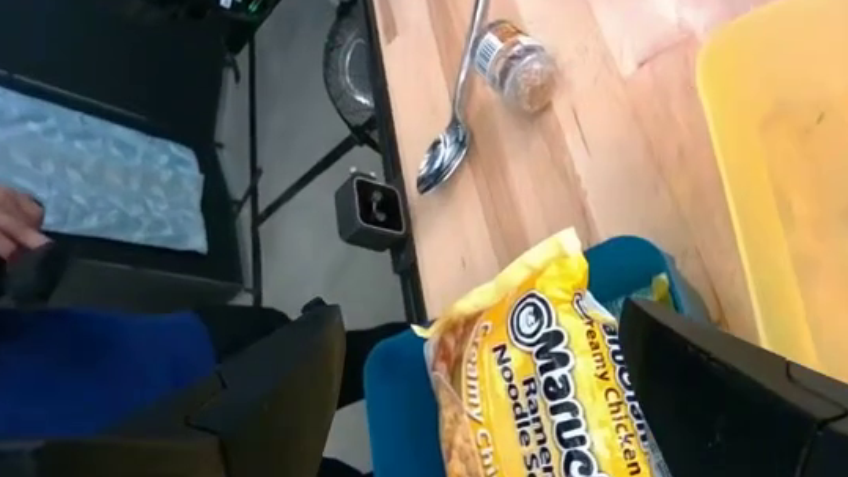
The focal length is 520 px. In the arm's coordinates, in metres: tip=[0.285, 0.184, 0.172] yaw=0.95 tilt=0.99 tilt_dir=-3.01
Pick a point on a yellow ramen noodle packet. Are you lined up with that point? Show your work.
Yellow ramen noodle packet: pixel (540, 419)
Going straight down, the gripper lands at: (758, 364)
Gap right in the picture ≈ -0.047 m
Gap up in the picture ≈ -0.022 m
Picture right, in the arm's axes = (cos(yaw), sin(yaw)) = (cos(0.95), sin(0.95)) = (0.582, 0.813)
Picture up, in the arm's axes = (-sin(yaw), cos(yaw)) = (-0.813, 0.582)
Move = gap right × picture right + gap up × picture up = -0.047 × (0.582, 0.813) + (-0.022) × (-0.813, 0.582) = (-0.009, -0.051) m
New position = tip + move = (0.285, 0.184) + (-0.009, -0.051) = (0.276, 0.133) m
Distance to move = √((-0.009)² + (-0.051)²) = 0.052 m
Lined up (within 0.02 m)? 0.052 ≥ 0.02, so no
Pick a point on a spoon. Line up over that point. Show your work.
Spoon: pixel (446, 150)
Going straight down, the gripper lands at: (758, 364)
Gap right in the picture ≈ -0.174 m
Gap up in the picture ≈ 0.158 m
Picture right, in the arm's axes = (cos(yaw), sin(yaw)) = (cos(0.95), sin(0.95)) = (0.582, 0.813)
Picture up, in the arm's axes = (-sin(yaw), cos(yaw)) = (-0.813, 0.582)
Move = gap right × picture right + gap up × picture up = -0.174 × (0.582, 0.813) + 0.158 × (-0.813, 0.582) = (-0.230, -0.050) m
New position = tip + move = (0.285, 0.184) + (-0.230, -0.050) = (0.055, 0.134) m
Distance to move = √((-0.230)² + (-0.050)²) = 0.235 m
Lined up already (within 0.02 m)? 0.235 ≥ 0.02, so no
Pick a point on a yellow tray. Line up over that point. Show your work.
Yellow tray: pixel (823, 71)
Going straight down, the gripper lands at: (758, 364)
Gap right in the picture ≈ 0.047 m
Gap up in the picture ≈ 0.126 m
Picture right, in the arm's axes = (cos(yaw), sin(yaw)) = (cos(0.95), sin(0.95)) = (0.582, 0.813)
Picture up, in the arm's axes = (-sin(yaw), cos(yaw)) = (-0.813, 0.582)
Move = gap right × picture right + gap up × picture up = 0.047 × (0.582, 0.813) + 0.126 × (-0.813, 0.582) = (-0.075, 0.112) m
New position = tip + move = (0.285, 0.184) + (-0.075, 0.112) = (0.210, 0.296) m
Distance to move = √((-0.075)² + 0.112²) = 0.135 m
Lined up already (within 0.02 m)? 0.135 ≥ 0.02, so no
